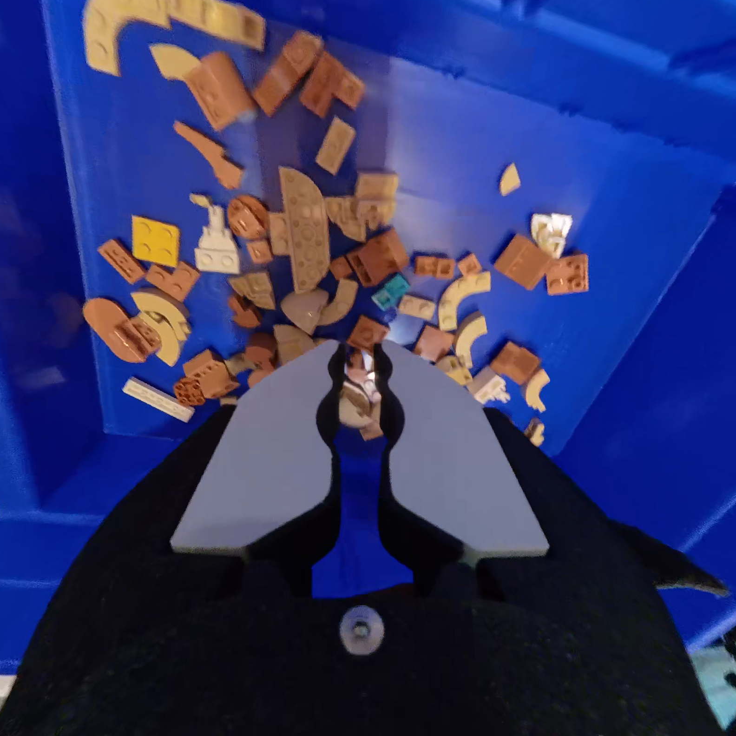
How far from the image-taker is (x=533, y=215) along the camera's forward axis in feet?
0.52

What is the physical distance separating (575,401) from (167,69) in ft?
0.77

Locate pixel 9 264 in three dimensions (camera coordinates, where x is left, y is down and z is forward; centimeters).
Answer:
(11.6, -3.3, 11.9)

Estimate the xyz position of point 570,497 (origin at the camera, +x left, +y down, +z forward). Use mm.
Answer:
(-40, 25, 74)

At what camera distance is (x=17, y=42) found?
109 mm

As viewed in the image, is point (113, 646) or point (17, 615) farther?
point (17, 615)

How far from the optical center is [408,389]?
102 millimetres

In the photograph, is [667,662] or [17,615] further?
[17,615]

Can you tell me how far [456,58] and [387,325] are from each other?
9.9 centimetres

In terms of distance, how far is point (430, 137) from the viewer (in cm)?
14.2

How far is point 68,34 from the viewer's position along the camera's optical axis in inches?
4.64

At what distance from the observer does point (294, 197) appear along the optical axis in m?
0.14

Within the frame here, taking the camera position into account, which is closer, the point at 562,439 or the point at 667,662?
the point at 667,662

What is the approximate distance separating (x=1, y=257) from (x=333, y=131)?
115 millimetres

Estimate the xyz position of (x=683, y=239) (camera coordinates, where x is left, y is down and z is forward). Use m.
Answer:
(-0.142, -0.058, 0.172)

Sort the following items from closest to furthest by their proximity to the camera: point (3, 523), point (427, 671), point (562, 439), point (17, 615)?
1. point (427, 671)
2. point (17, 615)
3. point (3, 523)
4. point (562, 439)

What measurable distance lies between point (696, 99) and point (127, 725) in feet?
0.59

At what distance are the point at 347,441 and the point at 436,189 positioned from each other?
0.13 metres

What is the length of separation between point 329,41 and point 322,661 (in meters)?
0.17

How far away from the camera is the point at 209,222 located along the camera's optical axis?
0.14m

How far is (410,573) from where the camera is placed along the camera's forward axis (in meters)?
0.17

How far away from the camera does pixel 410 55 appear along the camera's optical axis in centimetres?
12.5

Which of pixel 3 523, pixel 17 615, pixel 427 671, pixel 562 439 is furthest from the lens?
pixel 562 439
